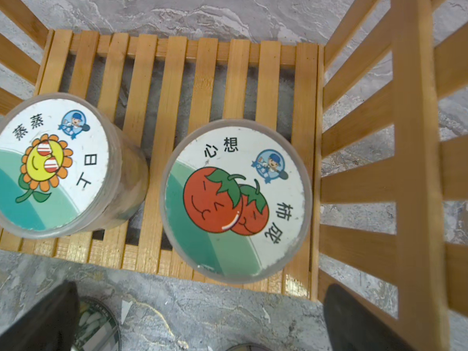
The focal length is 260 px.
how far forward must the claw go to be level with the tomato jar seen at (236, 201)
(Unit: inches) Answer in JSON.

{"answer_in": 2}

Left or right: where is the tomato jar seen at (236, 201) relative to the jaws? Answer in JSON.

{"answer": "right"}

